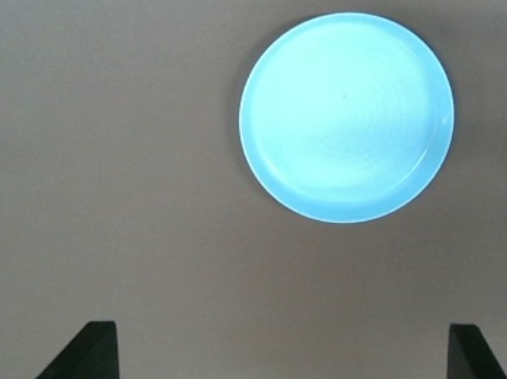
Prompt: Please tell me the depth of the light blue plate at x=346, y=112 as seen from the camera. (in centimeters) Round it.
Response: 49 centimeters from the camera.

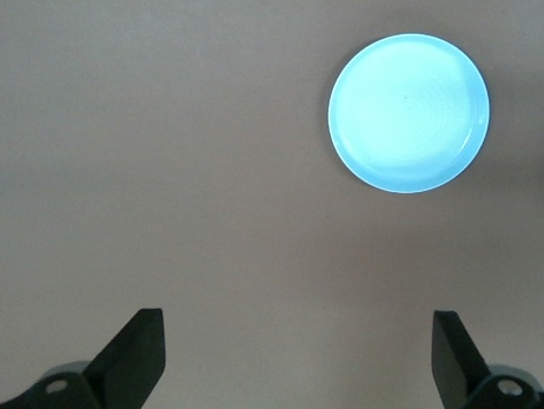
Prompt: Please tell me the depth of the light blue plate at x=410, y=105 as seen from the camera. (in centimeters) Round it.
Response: 54 centimeters from the camera.

